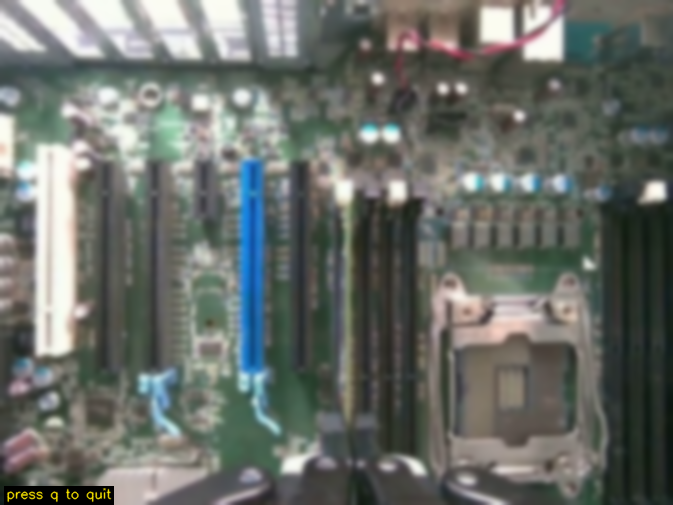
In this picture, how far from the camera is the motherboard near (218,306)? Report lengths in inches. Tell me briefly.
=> The motherboard near (218,306) sits about 7.8 inches away.
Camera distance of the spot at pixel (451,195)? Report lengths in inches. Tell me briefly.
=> 8.2 inches or so.
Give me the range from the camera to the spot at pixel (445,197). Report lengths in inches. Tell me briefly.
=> 8.2 inches, roughly.
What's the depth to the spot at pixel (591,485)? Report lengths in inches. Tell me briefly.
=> The camera is 8.2 inches from the spot at pixel (591,485).
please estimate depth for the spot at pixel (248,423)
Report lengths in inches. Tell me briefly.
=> The camera is 7.8 inches from the spot at pixel (248,423).
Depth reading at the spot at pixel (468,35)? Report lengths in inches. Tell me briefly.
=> Around 7.7 inches.
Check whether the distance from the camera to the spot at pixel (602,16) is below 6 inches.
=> nope
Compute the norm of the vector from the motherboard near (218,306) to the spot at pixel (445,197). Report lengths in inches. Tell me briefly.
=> I'd say 4.4 inches.
